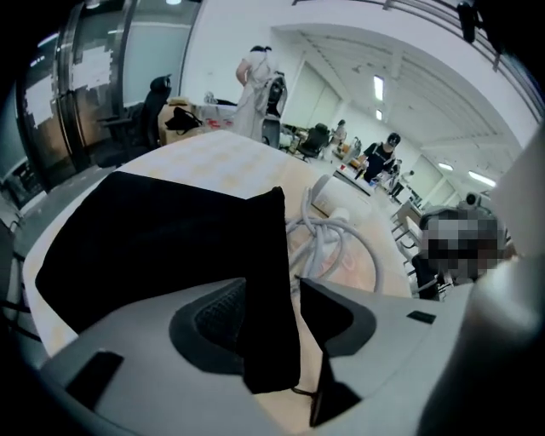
Is the point at (232,179) nearer the camera than the point at (168,143), or is it the reverse?
the point at (232,179)
How far is the point at (292,121) from me, looking through this camera? Roughly is fine.
around 128 in
i need the depth for the point at (361,273)
Roughly is fine.
around 7 in
The point at (353,121) closer than the point at (312,201)? (Y/N)
N
Guess how far the point at (319,102) is from the lens. Roughly is fine.
around 131 in
need distance the point at (168,143) to the point at (319,102)
Roughly is fine.
around 180 in
